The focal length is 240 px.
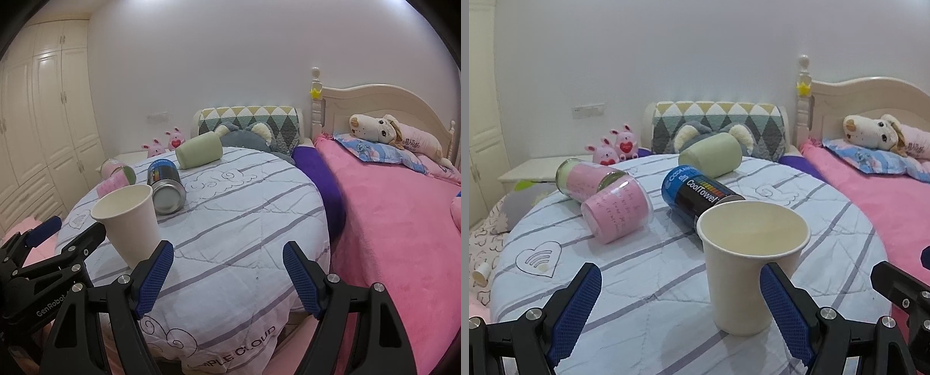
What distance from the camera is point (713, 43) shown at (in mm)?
1106

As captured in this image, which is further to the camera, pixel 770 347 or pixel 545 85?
pixel 545 85

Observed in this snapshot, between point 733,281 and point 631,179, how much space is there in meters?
0.186

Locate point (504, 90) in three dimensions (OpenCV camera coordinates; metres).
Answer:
(-1.528, -0.822, 1.280)

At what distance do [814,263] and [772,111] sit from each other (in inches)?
41.33

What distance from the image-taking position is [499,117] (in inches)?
53.84

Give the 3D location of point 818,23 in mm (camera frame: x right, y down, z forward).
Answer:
(693, -934, 968)

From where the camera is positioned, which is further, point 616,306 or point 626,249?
point 626,249

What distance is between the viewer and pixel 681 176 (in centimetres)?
29.6

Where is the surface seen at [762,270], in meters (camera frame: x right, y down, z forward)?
(0.033, 0.042, 0.112)

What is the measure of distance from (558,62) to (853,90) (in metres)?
1.839

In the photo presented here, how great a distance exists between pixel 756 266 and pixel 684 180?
18.5 centimetres

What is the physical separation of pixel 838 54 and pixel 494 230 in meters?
2.184

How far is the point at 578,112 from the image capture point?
1.339 m

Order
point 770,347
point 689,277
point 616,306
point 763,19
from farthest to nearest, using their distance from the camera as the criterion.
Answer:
point 763,19 → point 689,277 → point 616,306 → point 770,347

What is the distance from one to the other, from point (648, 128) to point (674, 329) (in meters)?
1.115

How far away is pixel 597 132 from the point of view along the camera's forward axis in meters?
1.388

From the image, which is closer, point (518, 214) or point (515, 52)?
point (518, 214)

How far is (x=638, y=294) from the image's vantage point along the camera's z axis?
7.39 inches

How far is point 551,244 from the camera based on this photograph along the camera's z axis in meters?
0.243

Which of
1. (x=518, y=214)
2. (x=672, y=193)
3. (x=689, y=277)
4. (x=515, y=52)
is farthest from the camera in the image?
(x=515, y=52)

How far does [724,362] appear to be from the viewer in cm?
13.0

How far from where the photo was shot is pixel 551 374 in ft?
0.124
